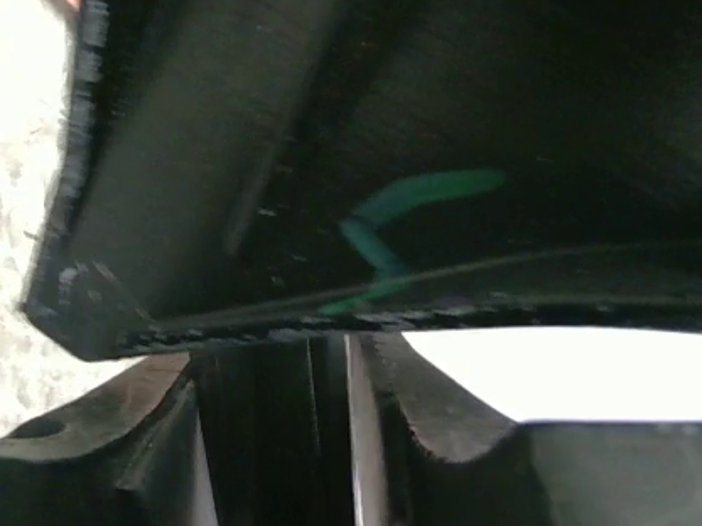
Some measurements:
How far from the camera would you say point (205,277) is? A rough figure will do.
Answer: ~8 cm
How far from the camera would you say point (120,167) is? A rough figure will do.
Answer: ~7 cm
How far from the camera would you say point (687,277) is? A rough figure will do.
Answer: ~5 cm
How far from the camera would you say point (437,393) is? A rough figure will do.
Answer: ~9 cm
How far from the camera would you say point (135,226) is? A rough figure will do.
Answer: ~8 cm
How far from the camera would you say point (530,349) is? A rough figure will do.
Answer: ~65 cm
